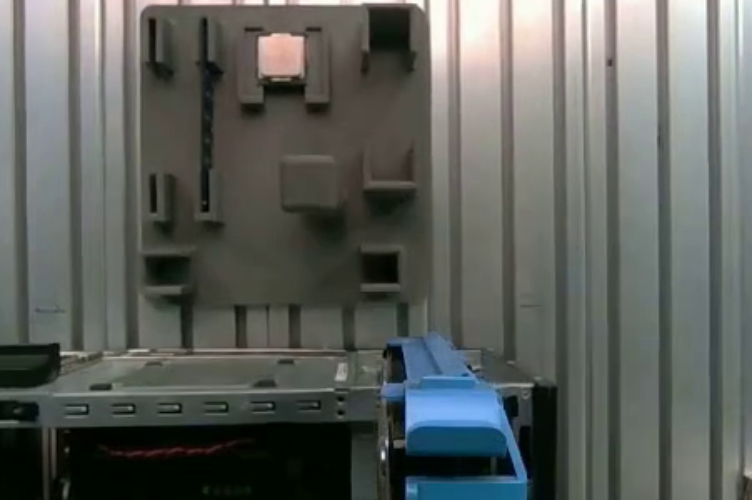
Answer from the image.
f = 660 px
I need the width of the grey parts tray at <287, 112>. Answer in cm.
Looks like 20.9 cm.
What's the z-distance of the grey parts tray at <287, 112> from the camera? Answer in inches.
About 19.0 in from the camera.
